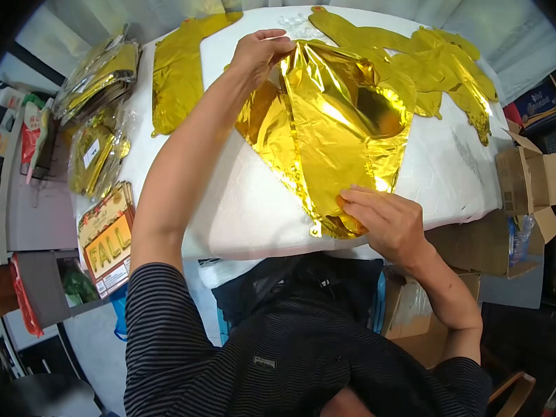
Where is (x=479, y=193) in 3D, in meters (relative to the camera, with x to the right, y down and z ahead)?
(0.441, -0.043, 0.314)

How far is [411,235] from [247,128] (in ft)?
0.982

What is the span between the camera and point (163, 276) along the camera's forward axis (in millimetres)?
192

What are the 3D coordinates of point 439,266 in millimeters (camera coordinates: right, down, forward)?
(246, 86, 249)

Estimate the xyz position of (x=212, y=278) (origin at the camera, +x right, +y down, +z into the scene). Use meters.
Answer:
(-0.172, 0.180, 0.516)

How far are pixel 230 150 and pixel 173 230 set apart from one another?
0.174m

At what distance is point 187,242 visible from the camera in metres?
0.337

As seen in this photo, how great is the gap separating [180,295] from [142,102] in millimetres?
427

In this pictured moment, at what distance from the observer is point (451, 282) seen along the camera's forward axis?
0.801ft

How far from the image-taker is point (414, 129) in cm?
33.3

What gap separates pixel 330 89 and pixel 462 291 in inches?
16.35

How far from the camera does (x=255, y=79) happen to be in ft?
0.896

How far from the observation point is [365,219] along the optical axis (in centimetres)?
24.4

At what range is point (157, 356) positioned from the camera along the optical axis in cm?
13.0

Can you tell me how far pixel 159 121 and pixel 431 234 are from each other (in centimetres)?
98.2

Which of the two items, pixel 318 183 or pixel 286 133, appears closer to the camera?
pixel 318 183

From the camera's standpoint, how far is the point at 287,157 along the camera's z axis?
338 millimetres

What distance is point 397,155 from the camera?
1.084ft

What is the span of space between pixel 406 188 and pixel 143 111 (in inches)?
21.53
